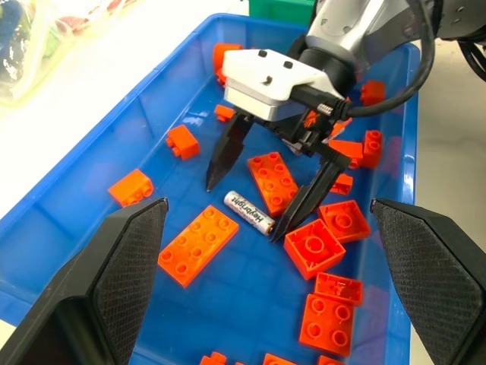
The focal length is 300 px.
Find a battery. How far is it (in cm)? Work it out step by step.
Position in the image: (248, 213)
Edge pixels: (225, 195), (271, 229)
Span in pixels = sqrt((271 - 225)^2 + (229 - 195)^2) = 57 px
Actual span ≈ 4.8 cm
Depth = focal length * actual span / span in pixels = 300 * 4.8 / 57 = 25.3 cm
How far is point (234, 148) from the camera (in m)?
0.256
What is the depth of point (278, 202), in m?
0.242
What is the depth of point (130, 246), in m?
0.072
